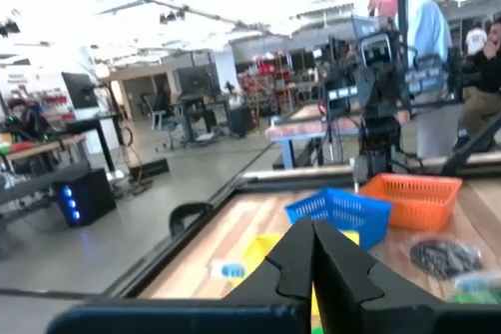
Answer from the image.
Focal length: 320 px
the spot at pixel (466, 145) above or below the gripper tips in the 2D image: above
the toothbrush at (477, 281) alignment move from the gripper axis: 0.224m to the right, then 0.187m down
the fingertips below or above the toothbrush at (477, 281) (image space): above
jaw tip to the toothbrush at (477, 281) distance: 0.368m
